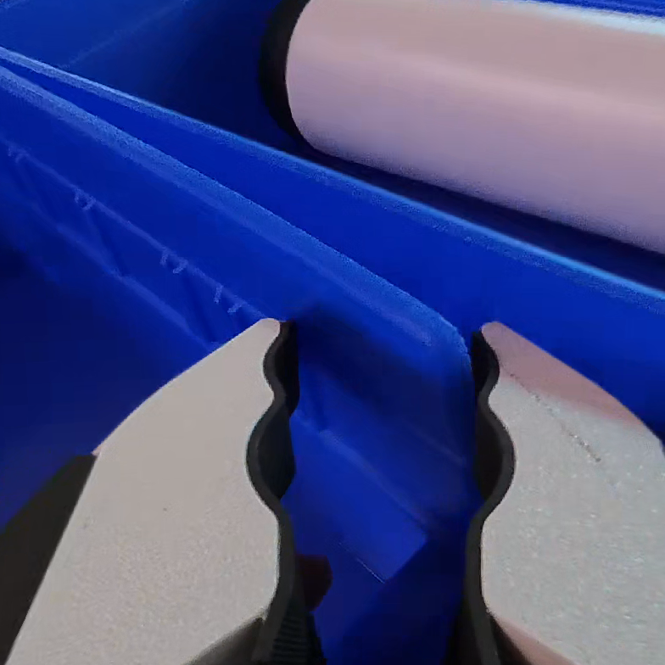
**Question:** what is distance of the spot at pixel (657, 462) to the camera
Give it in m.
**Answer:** 0.086 m

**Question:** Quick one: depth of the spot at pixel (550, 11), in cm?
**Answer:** 24.4 cm

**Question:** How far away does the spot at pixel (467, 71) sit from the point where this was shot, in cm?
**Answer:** 24.8 cm

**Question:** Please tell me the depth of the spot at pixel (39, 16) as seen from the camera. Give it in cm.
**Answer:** 27.8 cm

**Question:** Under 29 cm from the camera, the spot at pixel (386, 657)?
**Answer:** yes

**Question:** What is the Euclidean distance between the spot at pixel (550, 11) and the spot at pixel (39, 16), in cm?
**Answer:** 19.0 cm

